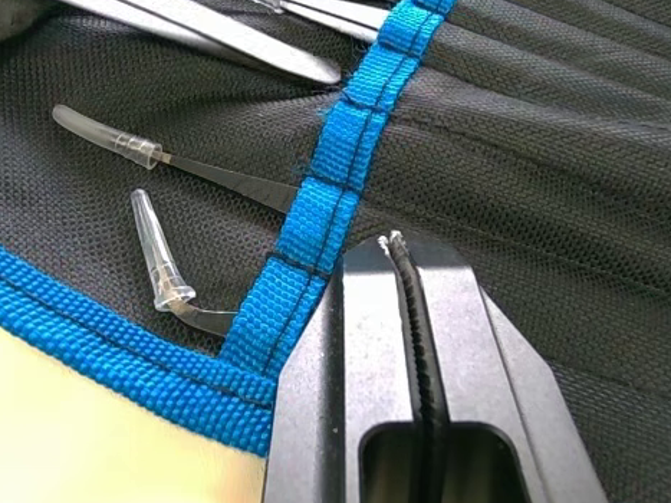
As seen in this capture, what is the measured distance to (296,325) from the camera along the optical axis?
98 mm

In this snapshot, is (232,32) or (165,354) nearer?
(165,354)

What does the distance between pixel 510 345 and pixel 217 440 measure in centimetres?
4.9

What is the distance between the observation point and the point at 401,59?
4.74 inches

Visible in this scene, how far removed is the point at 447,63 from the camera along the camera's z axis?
0.400 feet

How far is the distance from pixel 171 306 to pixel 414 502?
5.1 centimetres

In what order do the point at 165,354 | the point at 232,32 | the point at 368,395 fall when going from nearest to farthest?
the point at 368,395 < the point at 165,354 < the point at 232,32

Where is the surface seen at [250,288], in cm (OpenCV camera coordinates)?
(-1.5, 0.6, 10.0)

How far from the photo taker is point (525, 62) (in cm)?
12.6

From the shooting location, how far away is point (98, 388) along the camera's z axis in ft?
0.309

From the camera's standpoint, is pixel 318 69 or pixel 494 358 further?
pixel 318 69

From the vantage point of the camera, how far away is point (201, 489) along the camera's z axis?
8.9cm

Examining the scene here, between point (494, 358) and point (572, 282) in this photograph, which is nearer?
point (494, 358)

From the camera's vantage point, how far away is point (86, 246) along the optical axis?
10.4 centimetres

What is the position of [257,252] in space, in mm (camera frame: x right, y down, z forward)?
(-15, 0, 105)

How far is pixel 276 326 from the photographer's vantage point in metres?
0.095

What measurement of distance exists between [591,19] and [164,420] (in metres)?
0.145

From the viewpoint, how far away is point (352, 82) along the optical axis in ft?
0.379

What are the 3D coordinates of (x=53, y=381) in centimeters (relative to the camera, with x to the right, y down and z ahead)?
(-4.7, 2.2, 9.5)

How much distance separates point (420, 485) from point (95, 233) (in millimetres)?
75

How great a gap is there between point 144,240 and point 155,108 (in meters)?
0.032

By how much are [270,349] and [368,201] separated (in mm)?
34

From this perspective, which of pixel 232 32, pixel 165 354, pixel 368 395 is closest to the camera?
pixel 368 395
